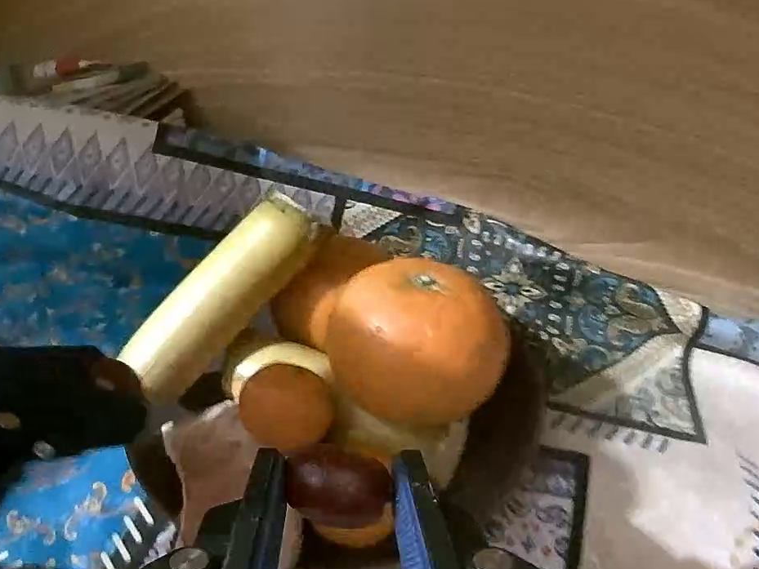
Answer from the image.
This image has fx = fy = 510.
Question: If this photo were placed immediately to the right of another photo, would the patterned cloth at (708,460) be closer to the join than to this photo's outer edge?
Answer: no

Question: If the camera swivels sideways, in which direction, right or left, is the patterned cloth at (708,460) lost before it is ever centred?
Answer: left

